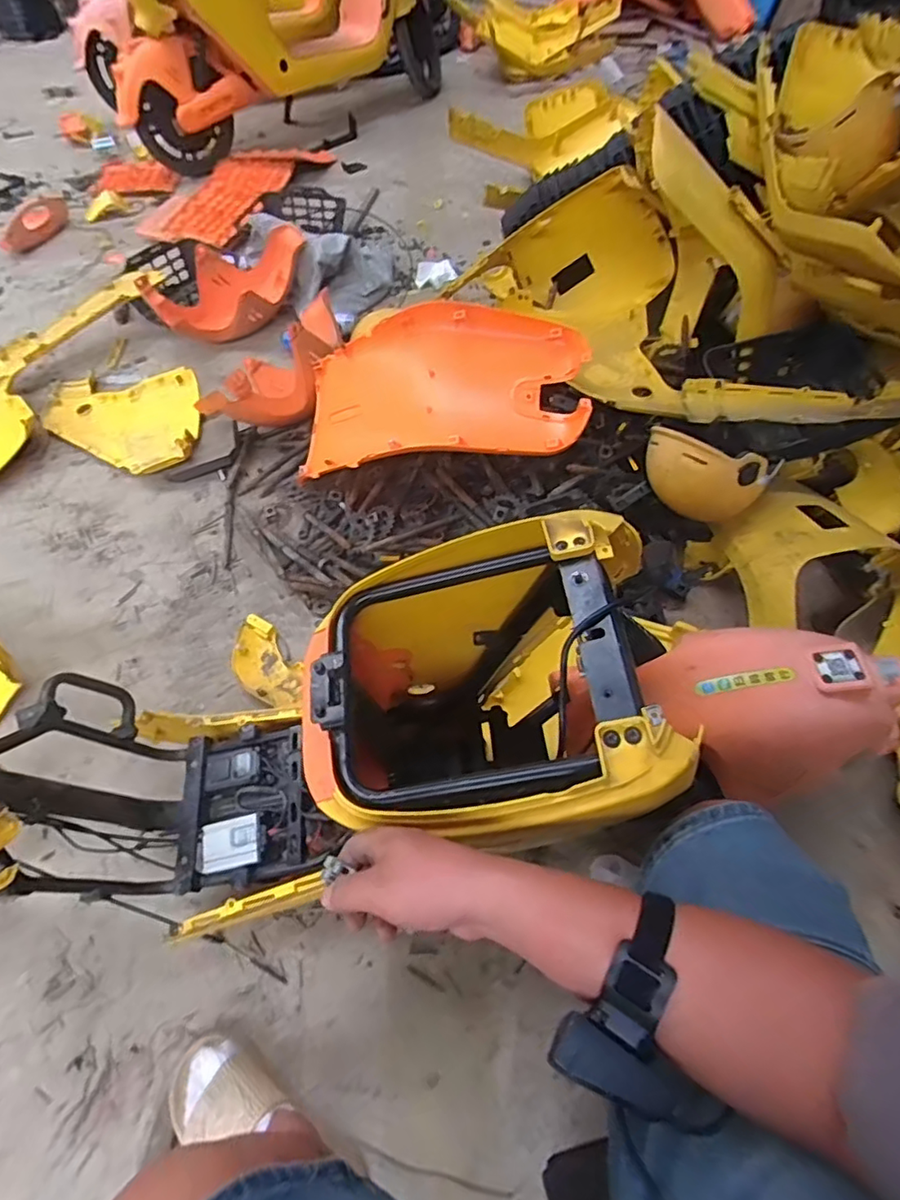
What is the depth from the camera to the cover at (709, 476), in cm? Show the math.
Edges: (645, 453), (766, 489)
True size across the line of sight ≈ 23.6 cm
Size in the image = √((766 - 645)² + (489 - 453)²) = 126 px
Focal length ≈ 590 px
Distance from the camera = focal length · true size / size in the image = 590 · 23.6 / 126 = 110.5 cm
